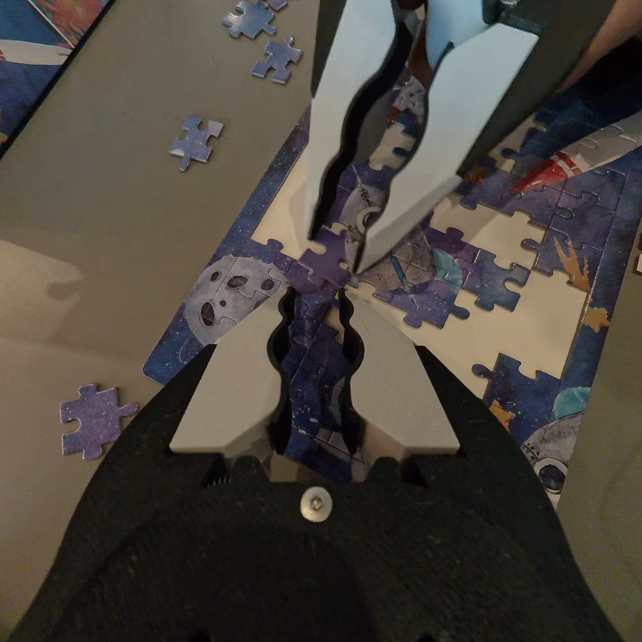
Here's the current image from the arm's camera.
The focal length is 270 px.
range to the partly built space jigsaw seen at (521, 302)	15cm
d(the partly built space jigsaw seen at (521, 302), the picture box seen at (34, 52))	35cm
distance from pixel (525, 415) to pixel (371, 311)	10cm
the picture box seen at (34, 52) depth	18cm
